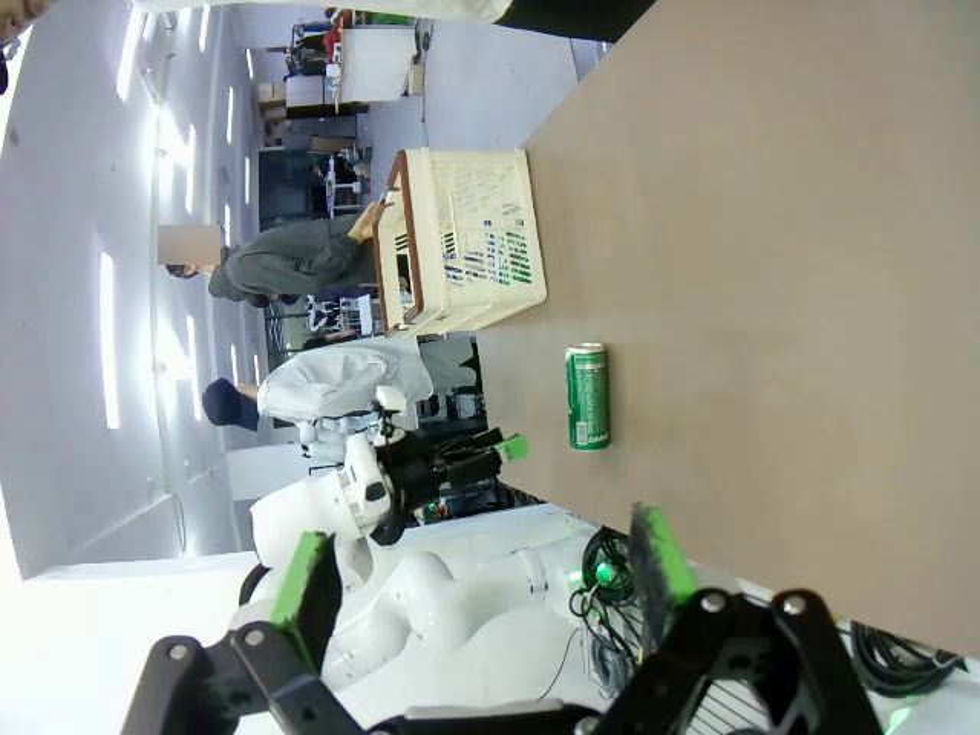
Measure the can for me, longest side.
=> Approximately 5.2 inches.
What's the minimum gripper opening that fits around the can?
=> Approximately 2.0 inches.
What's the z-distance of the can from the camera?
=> Approximately 26.4 inches.
